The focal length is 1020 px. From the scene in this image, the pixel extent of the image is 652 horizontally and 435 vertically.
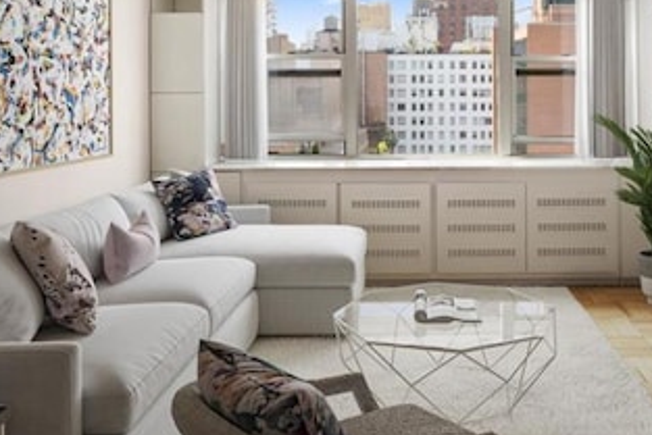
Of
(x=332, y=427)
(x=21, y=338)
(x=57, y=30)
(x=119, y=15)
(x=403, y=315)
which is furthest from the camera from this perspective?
(x=119, y=15)

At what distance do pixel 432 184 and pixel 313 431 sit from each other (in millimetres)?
5364

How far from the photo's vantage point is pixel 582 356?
5072 mm

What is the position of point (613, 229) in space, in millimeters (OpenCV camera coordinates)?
(2048, 86, 7145)

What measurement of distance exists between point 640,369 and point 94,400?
285 centimetres

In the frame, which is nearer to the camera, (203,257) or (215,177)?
(203,257)

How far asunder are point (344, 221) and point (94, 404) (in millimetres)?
4342

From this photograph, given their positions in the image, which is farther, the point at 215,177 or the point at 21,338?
the point at 215,177

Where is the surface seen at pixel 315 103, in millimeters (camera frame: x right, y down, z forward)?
(-72, -877, 7959)

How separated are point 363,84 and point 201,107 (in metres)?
1.32

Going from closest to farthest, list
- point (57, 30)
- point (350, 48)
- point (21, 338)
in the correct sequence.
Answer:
point (21, 338), point (57, 30), point (350, 48)

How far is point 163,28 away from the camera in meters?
7.40

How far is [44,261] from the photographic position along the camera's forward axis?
3702 millimetres

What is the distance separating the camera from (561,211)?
717 centimetres

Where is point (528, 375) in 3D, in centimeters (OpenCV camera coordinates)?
(95, 74, 472)

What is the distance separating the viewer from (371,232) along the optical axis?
24.0 feet

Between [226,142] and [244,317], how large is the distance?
2856 mm

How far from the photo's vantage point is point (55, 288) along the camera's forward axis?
12.1 feet

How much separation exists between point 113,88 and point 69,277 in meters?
2.99

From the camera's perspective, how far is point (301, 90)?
7.96 m

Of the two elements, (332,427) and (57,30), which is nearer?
(332,427)

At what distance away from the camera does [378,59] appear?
312 inches

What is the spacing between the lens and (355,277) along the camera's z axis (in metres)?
5.64
